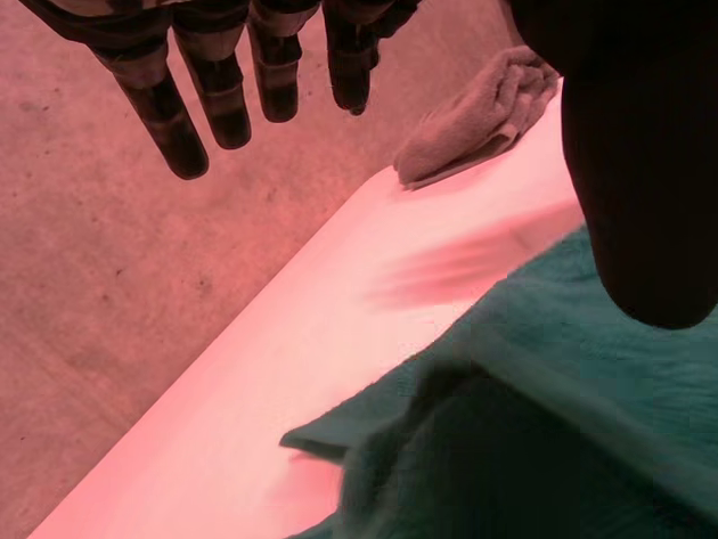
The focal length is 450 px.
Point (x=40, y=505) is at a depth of 532 mm.
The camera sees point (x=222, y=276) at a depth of 725 mm.
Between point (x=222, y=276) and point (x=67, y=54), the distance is 380 mm.
